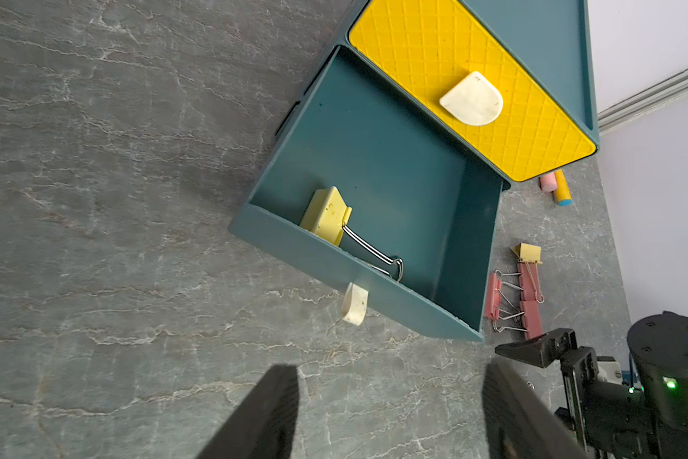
Do we move right or left to line up with the bottom drawer at (358, 143)? Left
What's the approach-axis offset to the bottom drawer at (358, 143) from the fingertips, in cm? 22.5 centimetres
What vertical correction in the tool frame aligns the tool tip with the yellow drawer at (416, 32), in cm? 7.2 centimetres up
Camera view: the yellow drawer at (416, 32) left or right of the gripper? Right
Give me the range from the camera to the yellow drawer at (416, 32). Give it in cm. 21.1 centimetres
